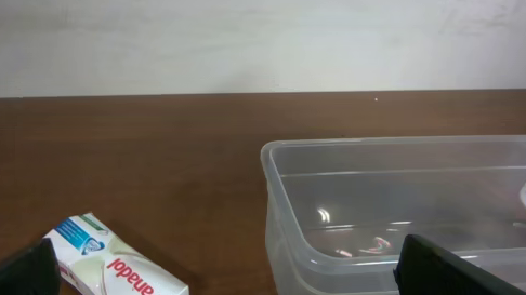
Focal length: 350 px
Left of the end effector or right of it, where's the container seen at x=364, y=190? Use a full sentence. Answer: In the photo, the container is found to the right of the gripper.
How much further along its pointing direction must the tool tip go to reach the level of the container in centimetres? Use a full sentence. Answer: Projected onto the approach axis, the distance from the fingertips to the container comes to 19.9 cm.
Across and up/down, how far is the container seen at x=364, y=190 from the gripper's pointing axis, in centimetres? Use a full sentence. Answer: In the gripper's own frame, pointing the fingers straight at the container seen at x=364, y=190 calls for a shift of 12.4 cm to the right and 12.2 cm down.
